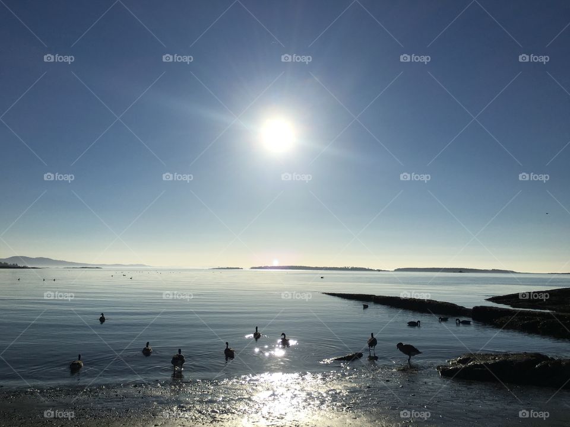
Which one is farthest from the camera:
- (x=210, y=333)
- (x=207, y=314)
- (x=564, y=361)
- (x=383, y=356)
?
(x=207, y=314)

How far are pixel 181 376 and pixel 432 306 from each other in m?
50.0

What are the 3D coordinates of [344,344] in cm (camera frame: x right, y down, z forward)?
(503, 1119, 3016)

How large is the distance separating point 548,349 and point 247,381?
24886 mm

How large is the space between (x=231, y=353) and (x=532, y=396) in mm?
17644

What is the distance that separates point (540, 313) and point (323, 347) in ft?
103

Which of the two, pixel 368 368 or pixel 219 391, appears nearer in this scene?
pixel 219 391

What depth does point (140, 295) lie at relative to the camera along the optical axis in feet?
251

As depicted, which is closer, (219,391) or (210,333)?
(219,391)

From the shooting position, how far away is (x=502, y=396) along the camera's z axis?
1741 centimetres

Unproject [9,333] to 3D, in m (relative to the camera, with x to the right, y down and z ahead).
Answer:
(-25.24, 10.95, 32.44)

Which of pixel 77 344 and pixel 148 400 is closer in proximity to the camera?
pixel 148 400

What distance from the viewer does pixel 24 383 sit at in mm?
18688

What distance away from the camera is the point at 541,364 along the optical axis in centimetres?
2000

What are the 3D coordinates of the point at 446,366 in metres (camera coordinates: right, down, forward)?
(10.21, 9.69, 22.45)

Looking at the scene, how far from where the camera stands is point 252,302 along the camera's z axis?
6638 cm

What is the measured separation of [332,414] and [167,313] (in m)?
38.5

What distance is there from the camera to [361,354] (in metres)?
25.5

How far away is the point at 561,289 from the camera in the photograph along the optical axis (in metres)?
66.2

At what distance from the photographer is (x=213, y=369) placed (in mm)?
22156

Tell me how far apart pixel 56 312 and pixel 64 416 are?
1560 inches

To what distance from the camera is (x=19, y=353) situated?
2512cm

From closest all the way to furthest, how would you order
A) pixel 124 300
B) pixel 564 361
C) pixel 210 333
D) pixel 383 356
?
pixel 564 361
pixel 383 356
pixel 210 333
pixel 124 300
